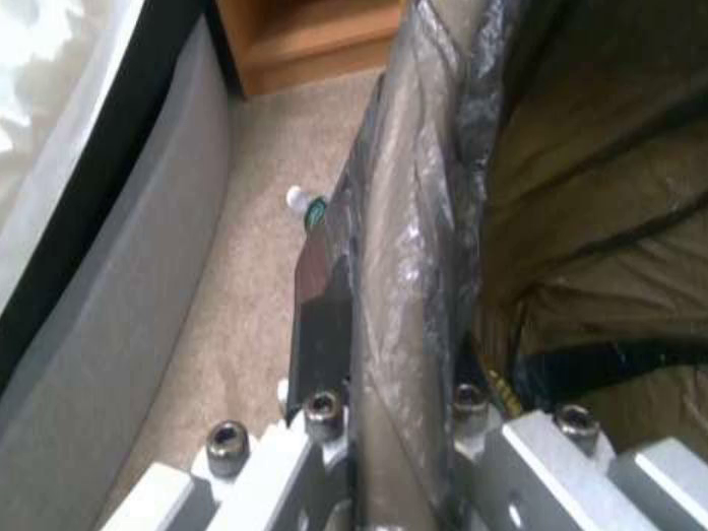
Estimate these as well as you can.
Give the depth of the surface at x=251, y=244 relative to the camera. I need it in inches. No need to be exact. 32 inches, roughly.
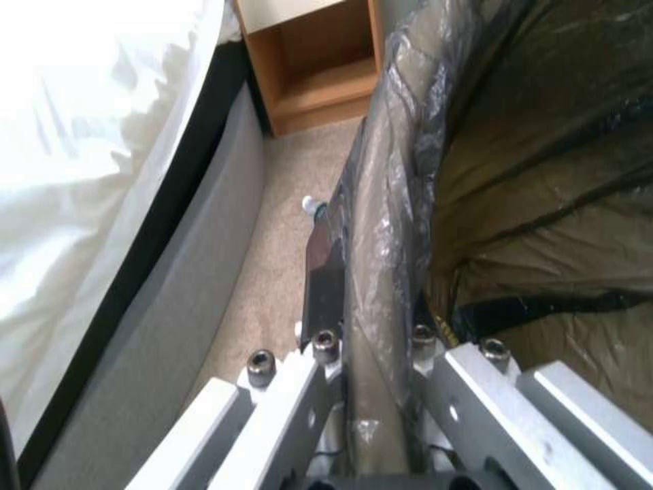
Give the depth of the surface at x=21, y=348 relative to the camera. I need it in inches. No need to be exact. 14 inches, roughly.
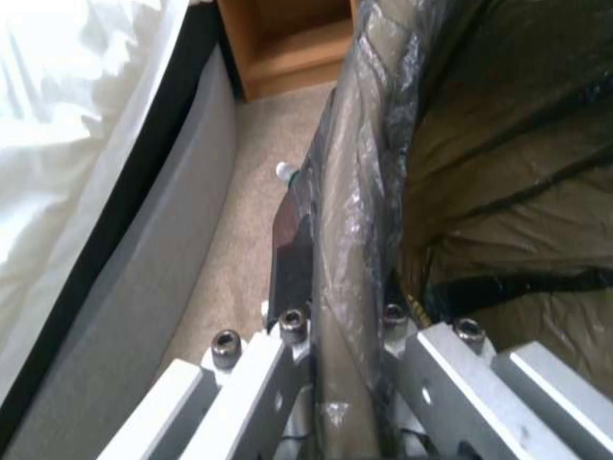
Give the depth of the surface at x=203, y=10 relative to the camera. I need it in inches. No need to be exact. 32 inches, roughly.
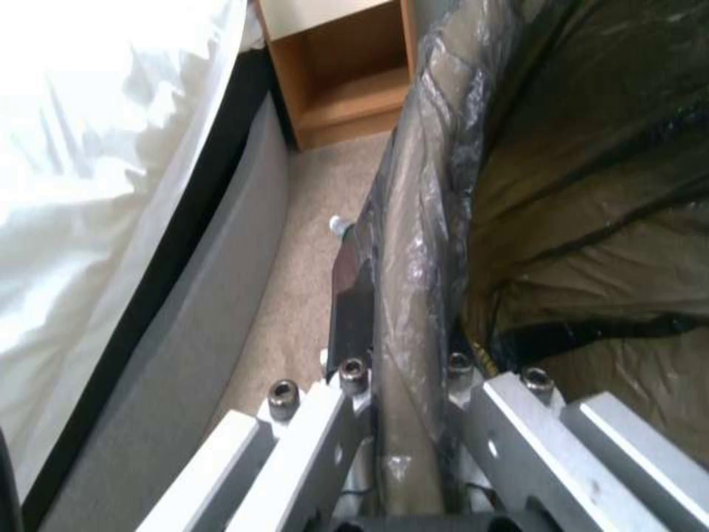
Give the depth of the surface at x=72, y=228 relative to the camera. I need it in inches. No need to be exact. 16 inches, roughly.
